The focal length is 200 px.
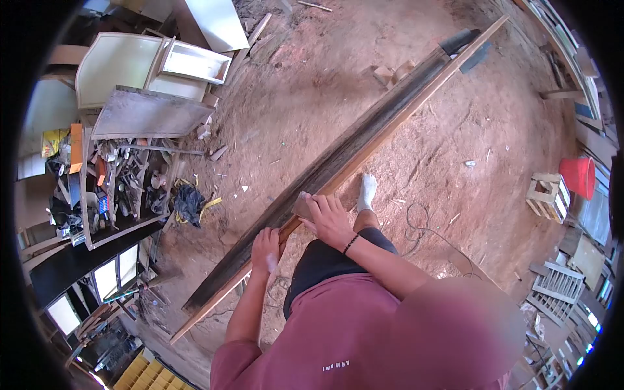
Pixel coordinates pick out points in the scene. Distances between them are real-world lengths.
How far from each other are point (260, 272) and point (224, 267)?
0.271 metres

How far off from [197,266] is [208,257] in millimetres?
237

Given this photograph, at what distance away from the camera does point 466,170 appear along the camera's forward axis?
1.209 meters

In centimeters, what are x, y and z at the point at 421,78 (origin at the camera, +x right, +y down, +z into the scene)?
(34.7, -42.1, 52.8)

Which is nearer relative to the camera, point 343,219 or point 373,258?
point 373,258

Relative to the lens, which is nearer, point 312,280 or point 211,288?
point 312,280

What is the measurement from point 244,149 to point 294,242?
2.516 ft

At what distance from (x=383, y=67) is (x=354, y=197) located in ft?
3.161

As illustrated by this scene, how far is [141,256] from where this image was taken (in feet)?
4.367

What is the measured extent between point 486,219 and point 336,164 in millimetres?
1534

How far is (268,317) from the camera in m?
1.570

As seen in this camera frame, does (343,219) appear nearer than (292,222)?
Yes

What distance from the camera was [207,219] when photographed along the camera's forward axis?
4.801 feet

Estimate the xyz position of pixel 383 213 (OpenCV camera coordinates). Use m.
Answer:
(0.446, 0.085, 1.351)

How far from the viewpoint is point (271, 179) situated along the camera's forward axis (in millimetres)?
1394

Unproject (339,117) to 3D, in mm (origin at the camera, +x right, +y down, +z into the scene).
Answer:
(133, -560, 1258)

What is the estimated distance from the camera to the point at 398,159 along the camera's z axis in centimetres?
128.9

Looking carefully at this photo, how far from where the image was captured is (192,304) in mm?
745

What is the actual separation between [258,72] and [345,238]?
1.363 meters

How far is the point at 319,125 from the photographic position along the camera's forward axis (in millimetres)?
1276

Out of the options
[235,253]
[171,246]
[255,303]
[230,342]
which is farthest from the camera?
[171,246]

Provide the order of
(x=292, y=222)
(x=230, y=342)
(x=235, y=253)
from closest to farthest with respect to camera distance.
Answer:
1. (x=230, y=342)
2. (x=292, y=222)
3. (x=235, y=253)

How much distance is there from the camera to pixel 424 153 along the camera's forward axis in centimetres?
126.5
